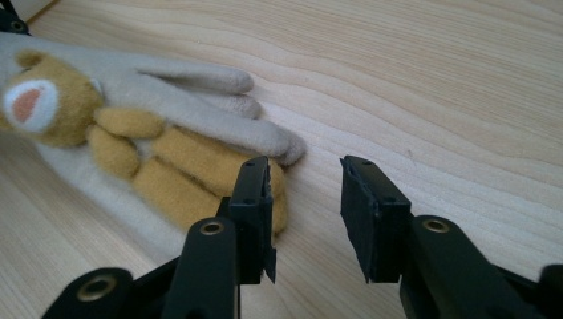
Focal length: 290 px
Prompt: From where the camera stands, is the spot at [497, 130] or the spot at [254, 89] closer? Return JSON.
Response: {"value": "spot at [497, 130]"}

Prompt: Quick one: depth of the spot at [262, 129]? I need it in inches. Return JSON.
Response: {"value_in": 5.5}

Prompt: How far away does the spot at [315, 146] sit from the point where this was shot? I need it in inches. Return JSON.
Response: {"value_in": 6.3}

